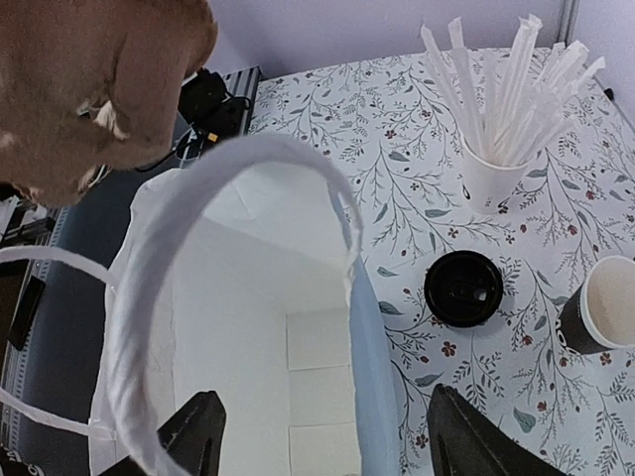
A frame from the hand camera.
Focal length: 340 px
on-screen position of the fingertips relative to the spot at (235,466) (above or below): Above.
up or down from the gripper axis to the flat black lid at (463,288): Down.
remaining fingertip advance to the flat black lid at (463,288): 24 cm.
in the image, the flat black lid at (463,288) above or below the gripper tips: Above.
